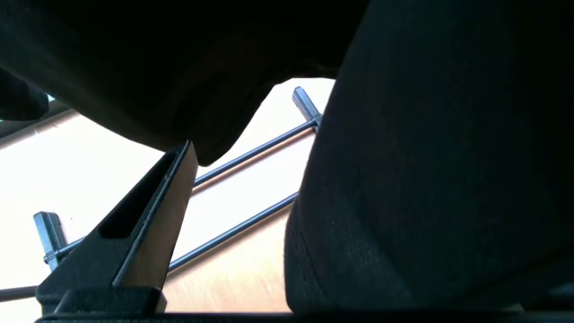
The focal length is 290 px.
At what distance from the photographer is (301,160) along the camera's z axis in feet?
2.89

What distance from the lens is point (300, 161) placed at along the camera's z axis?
877 mm

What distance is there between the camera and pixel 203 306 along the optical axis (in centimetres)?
74.4
